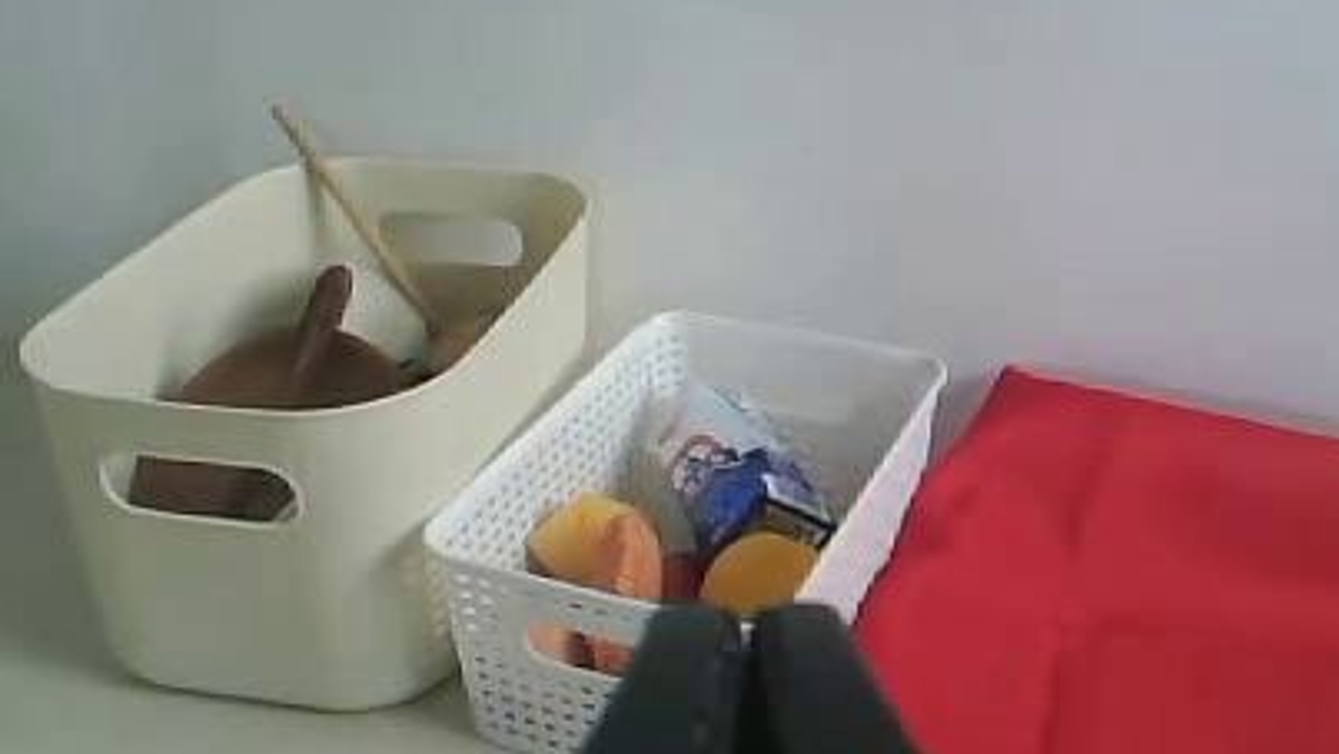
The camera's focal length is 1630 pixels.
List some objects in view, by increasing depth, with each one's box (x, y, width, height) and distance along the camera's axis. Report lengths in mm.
- white plastic basket: [20, 159, 568, 552], 624 mm
- orange toy food: [585, 508, 80, 166], 644 mm
- orange toy food: [528, 495, 110, 90], 665 mm
- blue and white package: [651, 382, 183, 179], 702 mm

